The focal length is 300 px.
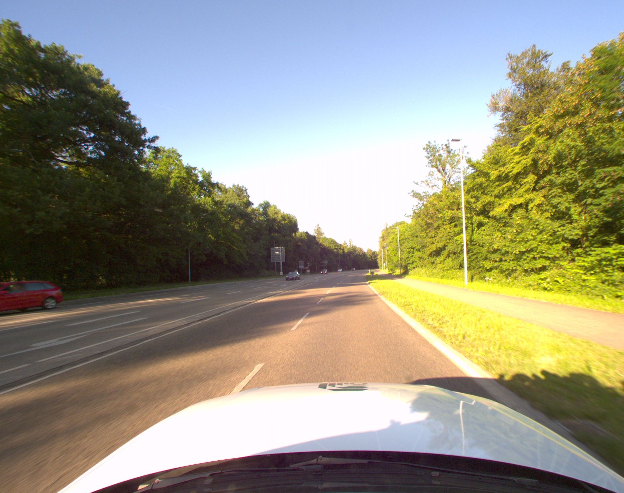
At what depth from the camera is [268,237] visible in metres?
75.8

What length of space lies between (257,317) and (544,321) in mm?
8653

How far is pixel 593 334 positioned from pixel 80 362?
10.3 metres

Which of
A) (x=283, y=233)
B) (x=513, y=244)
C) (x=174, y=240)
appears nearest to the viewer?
(x=513, y=244)

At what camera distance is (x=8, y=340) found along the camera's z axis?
788 centimetres

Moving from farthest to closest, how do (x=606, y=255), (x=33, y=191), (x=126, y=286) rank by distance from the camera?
1. (x=126, y=286)
2. (x=33, y=191)
3. (x=606, y=255)

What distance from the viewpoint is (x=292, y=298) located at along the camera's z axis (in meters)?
16.5

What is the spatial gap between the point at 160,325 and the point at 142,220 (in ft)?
59.4

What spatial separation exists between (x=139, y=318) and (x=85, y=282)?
2446cm

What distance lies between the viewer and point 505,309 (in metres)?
9.82

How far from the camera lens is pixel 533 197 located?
1857 cm

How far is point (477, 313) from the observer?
9539mm

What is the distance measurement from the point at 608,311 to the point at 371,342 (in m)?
7.50

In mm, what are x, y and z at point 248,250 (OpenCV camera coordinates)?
(-11538, 843, 57514)

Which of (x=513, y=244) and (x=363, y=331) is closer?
(x=363, y=331)

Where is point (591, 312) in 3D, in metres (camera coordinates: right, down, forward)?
(8.26, 1.90, 7.99)

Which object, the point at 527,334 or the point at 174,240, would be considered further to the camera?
the point at 174,240

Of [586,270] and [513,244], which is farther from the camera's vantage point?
[513,244]

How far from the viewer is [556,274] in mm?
12145

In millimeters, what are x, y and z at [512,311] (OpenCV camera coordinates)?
(6728, 2137, 9266)

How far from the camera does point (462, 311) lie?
10.0 meters

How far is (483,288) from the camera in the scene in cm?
1634

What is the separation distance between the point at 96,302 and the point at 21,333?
40.7 feet
